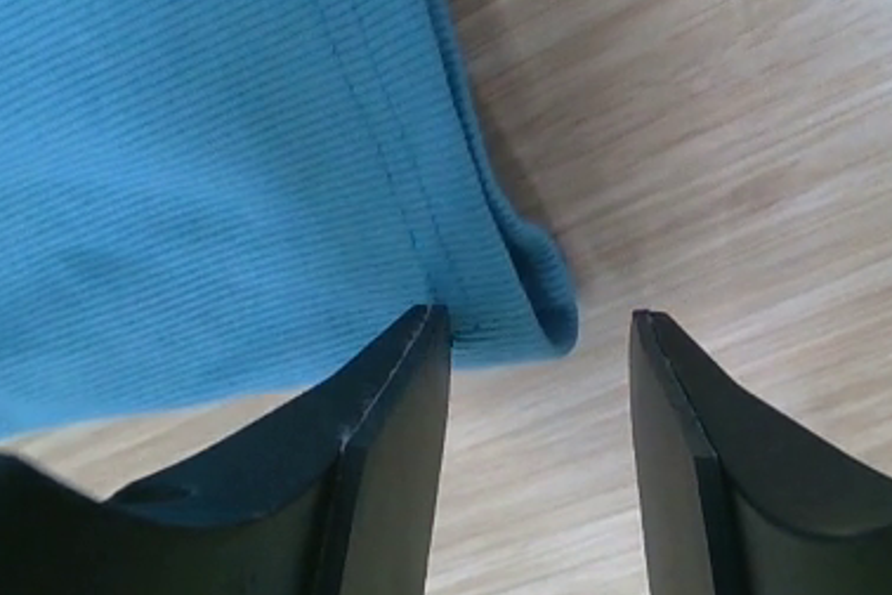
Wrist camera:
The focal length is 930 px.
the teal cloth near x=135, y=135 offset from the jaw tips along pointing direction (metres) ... 0.02
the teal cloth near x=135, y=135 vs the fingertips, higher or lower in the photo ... higher
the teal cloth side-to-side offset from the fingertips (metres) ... 0.06 to the left
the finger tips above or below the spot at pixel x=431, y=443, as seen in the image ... above
